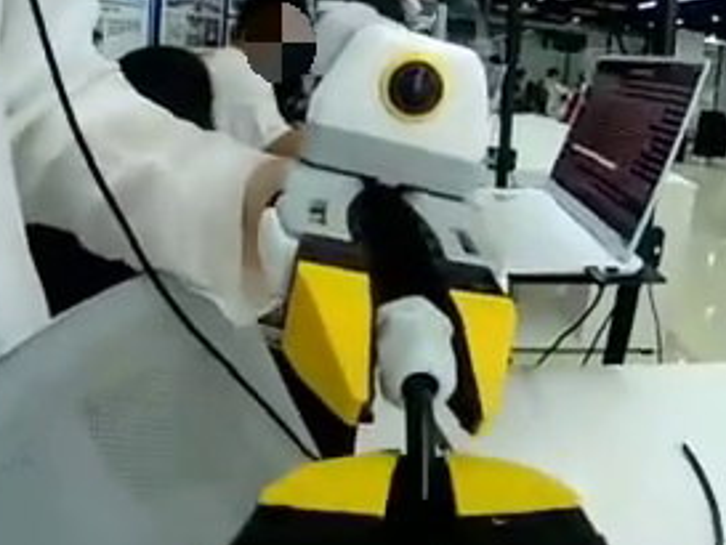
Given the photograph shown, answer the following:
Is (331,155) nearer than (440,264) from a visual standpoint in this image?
No

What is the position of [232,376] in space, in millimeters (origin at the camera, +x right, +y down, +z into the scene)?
(-88, 71, 367)

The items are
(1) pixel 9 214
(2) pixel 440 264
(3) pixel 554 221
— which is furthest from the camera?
(3) pixel 554 221

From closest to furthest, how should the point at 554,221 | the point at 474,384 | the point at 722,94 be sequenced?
the point at 474,384 → the point at 554,221 → the point at 722,94

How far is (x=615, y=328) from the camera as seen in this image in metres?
0.774

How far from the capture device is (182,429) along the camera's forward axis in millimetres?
313

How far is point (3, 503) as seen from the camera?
18.9cm

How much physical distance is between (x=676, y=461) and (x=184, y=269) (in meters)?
0.483

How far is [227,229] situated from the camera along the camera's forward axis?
308mm

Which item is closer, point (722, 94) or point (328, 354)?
point (328, 354)

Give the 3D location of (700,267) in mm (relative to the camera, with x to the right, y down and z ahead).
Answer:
(2183, 16, 3178)

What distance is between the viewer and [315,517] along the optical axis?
8.7 cm

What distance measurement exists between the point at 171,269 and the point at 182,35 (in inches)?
104.63

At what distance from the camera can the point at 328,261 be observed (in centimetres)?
18.1

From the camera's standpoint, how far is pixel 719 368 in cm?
63.2

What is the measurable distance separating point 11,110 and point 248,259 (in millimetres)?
184

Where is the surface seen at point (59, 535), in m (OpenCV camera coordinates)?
(-0.141, 0.123, 0.210)

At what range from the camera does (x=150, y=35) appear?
2.255 m

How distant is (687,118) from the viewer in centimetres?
50.6

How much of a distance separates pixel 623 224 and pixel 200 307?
0.472 metres

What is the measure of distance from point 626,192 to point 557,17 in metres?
4.455

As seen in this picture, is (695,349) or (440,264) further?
(695,349)

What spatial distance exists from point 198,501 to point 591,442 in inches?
15.50
